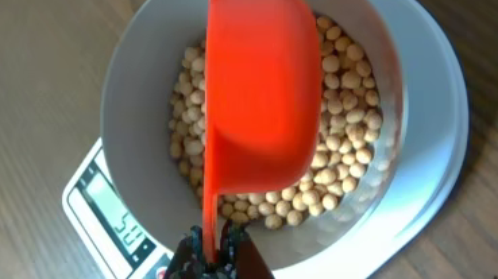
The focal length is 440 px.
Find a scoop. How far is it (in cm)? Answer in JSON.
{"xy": [263, 61], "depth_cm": 10.7}
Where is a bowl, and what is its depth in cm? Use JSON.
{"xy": [163, 30], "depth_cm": 19.4}
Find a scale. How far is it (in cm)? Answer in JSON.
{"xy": [131, 256], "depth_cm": 25.1}
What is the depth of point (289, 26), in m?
0.112
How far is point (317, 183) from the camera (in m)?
0.180
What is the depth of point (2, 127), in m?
0.338
